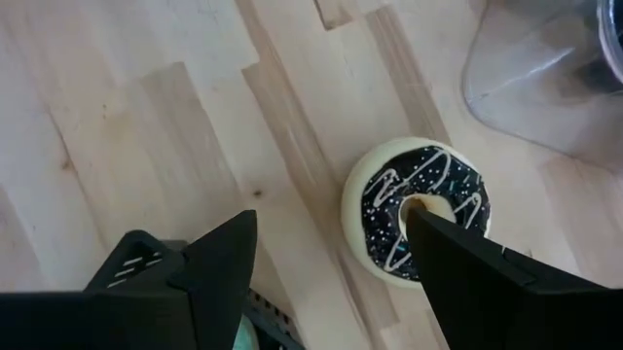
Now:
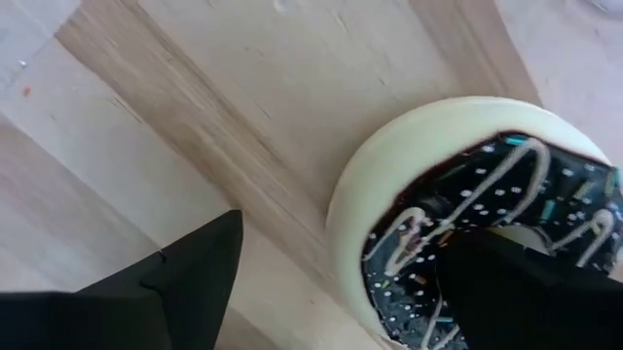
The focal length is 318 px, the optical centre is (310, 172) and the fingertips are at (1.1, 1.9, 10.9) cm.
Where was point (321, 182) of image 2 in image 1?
[343, 171]
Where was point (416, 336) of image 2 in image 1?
[383, 254]
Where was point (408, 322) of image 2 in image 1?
[380, 243]
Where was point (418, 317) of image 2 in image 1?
[386, 241]
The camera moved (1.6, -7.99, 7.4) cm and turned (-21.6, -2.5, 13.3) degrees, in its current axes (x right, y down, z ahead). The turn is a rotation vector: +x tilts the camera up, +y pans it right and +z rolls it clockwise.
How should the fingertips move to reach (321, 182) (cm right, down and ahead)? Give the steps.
In image 1: (343, 171)
Lens distortion: small
Without the rotation = (343, 171) rotated by (21.6, 2.5, -13.3) degrees = (344, 35)
Parallax in y = 35 − 182 = -147 px
Pixels from centre = 35 − 172 = -137 px
Depth = (focal length × move down − pixels from centre × move ahead) ÷ parallax = (318 × (-7.99) − (-137) × 7.4) ÷ (-147) = (-2540.82 − (-1013.8)) ÷ (-147) = -1527.02 ÷ (-147) = 10.4 cm
Right of the camera = (x − centre x) × depth ÷ focal length = (321 − 310) × 10.4 ÷ 318 = 0.4 cm
Down from the camera = (y − centre y) × depth ÷ focal length = (182 − 172) × 10.4 ÷ 318 = 0.3 cm
From the fingertips = (right, down, depth) − fingertips = (0.4, 0.3, 10.4) − (1.1, 1.9, 10.9) = (-0.7, -1.6, -0.5) cm
Is that point where the fingertips would close? maybe
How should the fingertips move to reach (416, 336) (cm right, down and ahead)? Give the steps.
In image 1: (383, 254)
Lens distortion: small
Without the rotation = (383, 254) rotated by (21.6, 2.5, -13.3) degrees = (400, 113)
Parallax in y = 113 − 336 = -223 px
Pixels from centre = 113 − 172 = -59 px
Depth = (focal length × move down − pixels from centre × move ahead) ÷ parallax = (318 × (-7.99) − (-59) × 7.4) ÷ (-223) = (-2540.82 − (-436.6)) ÷ (-223) = -2104.22 ÷ (-223) = 9.4 cm
Right of the camera = (x − centre x) × depth ÷ focal length = (416 − 310) × 9.4 ÷ 318 = 3.1 cm
Down from the camera = (y − centre y) × depth ÷ focal length = (336 − 172) × 9.4 ÷ 318 = 4.8 cm
From the fingertips = (right, down, depth) − fingertips = (3.1, 4.8, 9.4) − (1.1, 1.9, 10.9) = (2.0, 2.9, -1.5) cm
Is that point where the fingertips would close? no
